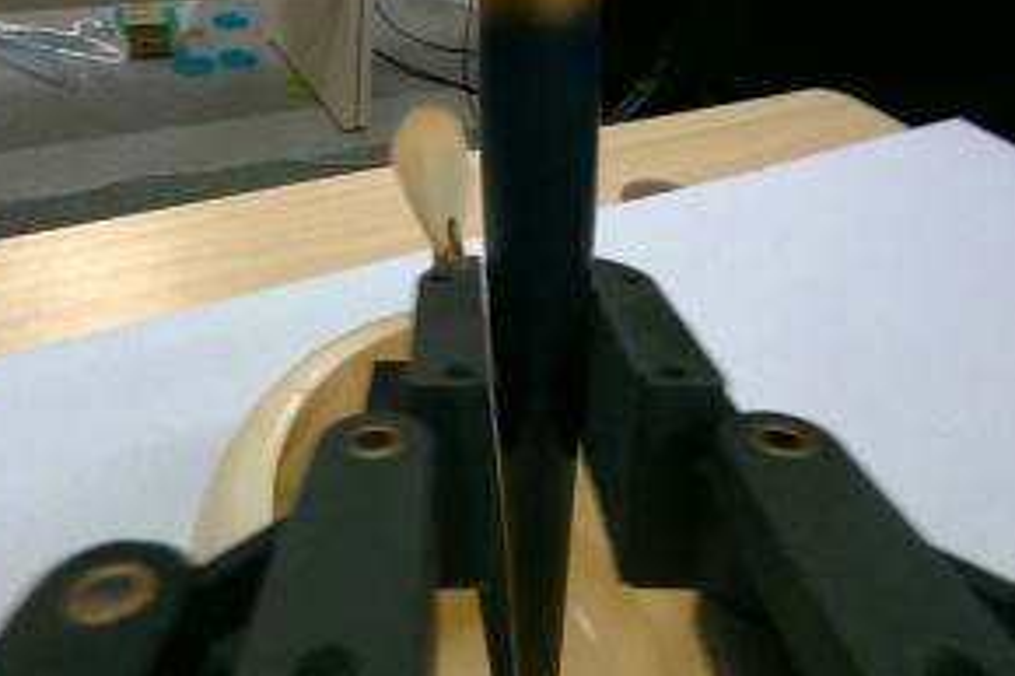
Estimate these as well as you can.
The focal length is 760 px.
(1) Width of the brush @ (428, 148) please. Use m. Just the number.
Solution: 0.011
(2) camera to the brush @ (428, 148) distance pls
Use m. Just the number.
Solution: 0.133
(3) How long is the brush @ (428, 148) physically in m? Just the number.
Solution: 0.024
